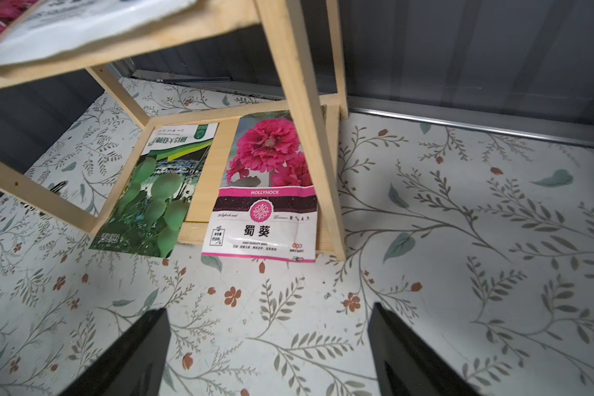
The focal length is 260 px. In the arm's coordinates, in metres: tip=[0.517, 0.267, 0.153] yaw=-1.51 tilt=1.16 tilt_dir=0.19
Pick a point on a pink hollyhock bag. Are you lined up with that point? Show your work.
Pink hollyhock bag: pixel (265, 196)
Going straight down, the gripper lands at: (325, 363)
Gap right in the image ≈ -0.042 m
Gap up in the image ≈ 0.133 m
Image right, in the arm's axes = (cos(yaw), sin(yaw)) = (cos(-1.51), sin(-1.51)) = (0.061, -0.998)
Image up, in the arm's axes = (-sin(yaw), cos(yaw)) = (0.998, 0.061)
Move = gap right × image right + gap up × image up = -0.042 × (0.061, -0.998) + 0.133 × (0.998, 0.061) = (0.130, 0.050) m
New position = tip + move = (0.517, 0.267) + (0.130, 0.050) = (0.647, 0.317) m
Length of the move = √(0.130² + 0.050²) = 0.139 m
Lined up (within 0.02 m)? 0.139 ≥ 0.02, so no
